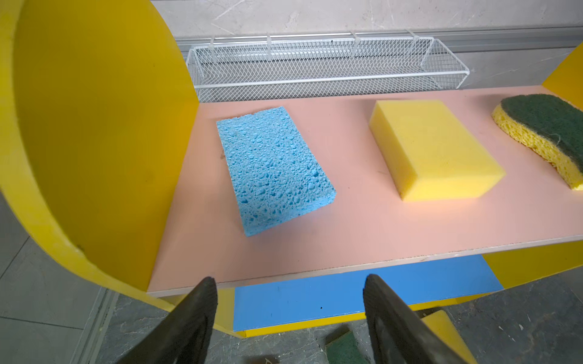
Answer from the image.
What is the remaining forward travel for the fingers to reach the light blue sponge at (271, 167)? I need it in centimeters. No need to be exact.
about 10 centimeters
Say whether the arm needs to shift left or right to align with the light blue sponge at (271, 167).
left
